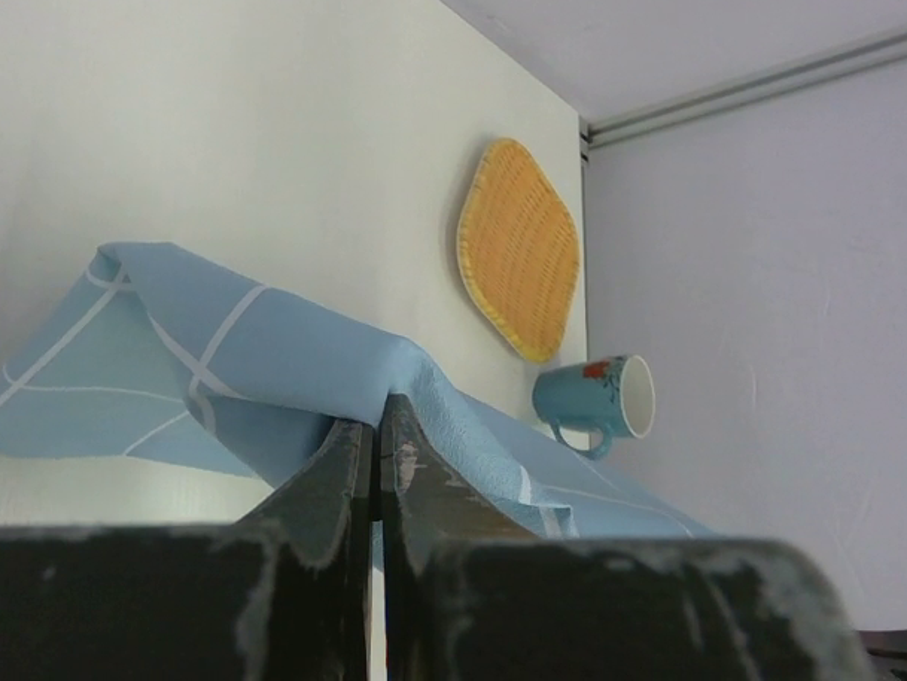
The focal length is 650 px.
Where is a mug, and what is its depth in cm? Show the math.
Pixel: (597, 397)
Opposite edges: (542, 420), (654, 397)
Size in pixels = √((654 − 542)² + (420 − 397)²) = 114 px
Physical size ≈ 11.6 cm
Distance = focal length × physical size / size in pixels = 650 × 11.6 / 114 = 66.1 cm
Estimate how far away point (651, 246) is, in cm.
84.8
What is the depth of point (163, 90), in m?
0.393
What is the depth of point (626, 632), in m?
0.030
